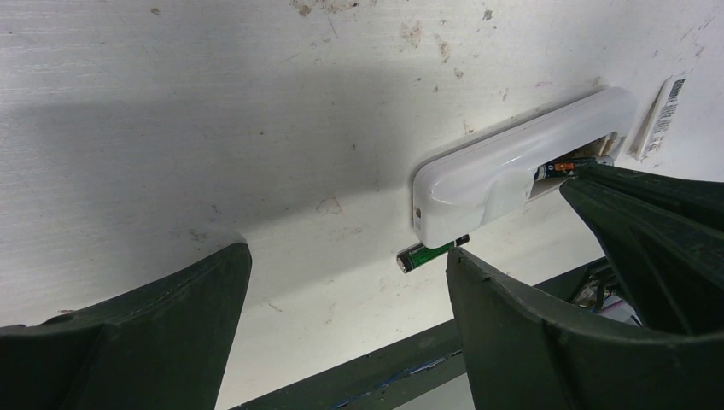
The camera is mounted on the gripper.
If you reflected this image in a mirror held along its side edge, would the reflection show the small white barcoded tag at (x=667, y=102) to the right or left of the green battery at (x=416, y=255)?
left
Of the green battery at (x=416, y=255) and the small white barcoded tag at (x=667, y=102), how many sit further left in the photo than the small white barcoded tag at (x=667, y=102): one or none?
one
